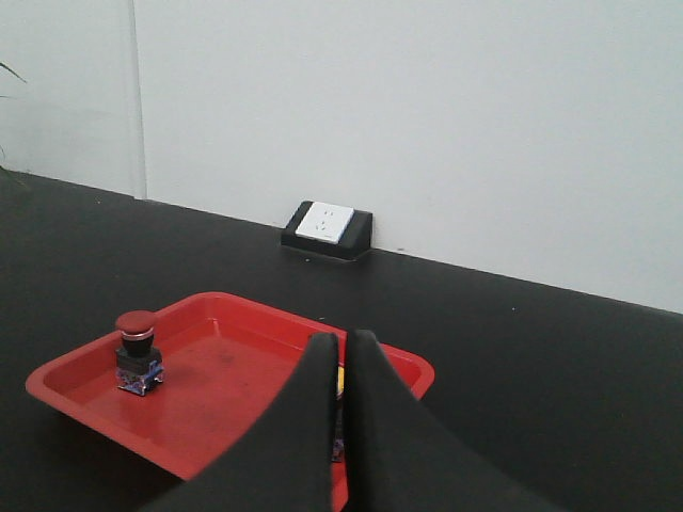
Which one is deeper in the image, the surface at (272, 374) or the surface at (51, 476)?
the surface at (272, 374)
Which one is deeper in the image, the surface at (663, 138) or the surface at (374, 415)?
the surface at (663, 138)
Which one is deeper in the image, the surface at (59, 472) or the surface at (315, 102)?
the surface at (315, 102)
